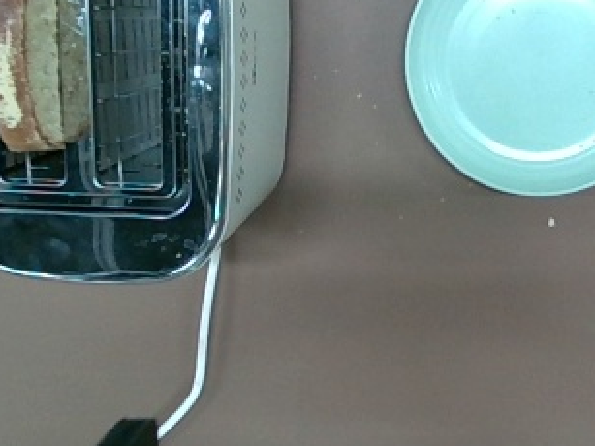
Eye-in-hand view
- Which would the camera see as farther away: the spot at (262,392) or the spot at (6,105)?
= spot at (262,392)
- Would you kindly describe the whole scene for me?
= A toaster with a shiny metal top and pale sides sits at the upper left of a brown surface, with bread in one of its slots and a white cord running down from it. A mint-green plate is partly visible at the upper right. A few small crumbs are scattered on the surface, and a black object shows at the bottom edge.
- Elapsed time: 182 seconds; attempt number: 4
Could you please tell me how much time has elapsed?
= The elapsed time is 182 seconds.
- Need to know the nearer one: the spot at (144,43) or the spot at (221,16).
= spot at (221,16)
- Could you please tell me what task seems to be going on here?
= Toasting bread
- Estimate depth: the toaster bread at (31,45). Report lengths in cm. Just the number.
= 37.0
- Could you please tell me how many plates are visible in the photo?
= There is one plate visible.
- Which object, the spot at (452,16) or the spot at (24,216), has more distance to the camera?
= spot at (452,16)
